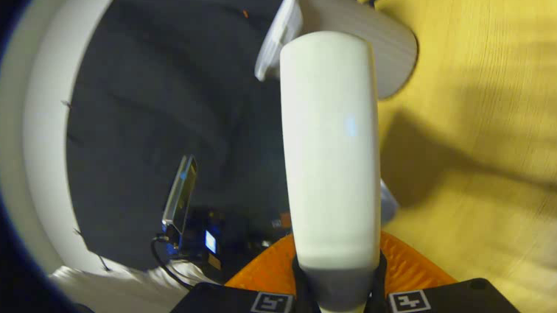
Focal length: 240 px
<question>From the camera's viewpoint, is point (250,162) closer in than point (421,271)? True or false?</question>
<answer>false</answer>
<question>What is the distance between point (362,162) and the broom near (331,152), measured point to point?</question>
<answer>~1.2 centimetres</answer>
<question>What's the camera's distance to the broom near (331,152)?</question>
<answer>~8.1 centimetres</answer>
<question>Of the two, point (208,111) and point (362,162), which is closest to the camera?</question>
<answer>point (362,162)</answer>
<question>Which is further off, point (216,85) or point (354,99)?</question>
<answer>point (216,85)</answer>
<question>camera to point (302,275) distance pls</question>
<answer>~9.7 centimetres</answer>
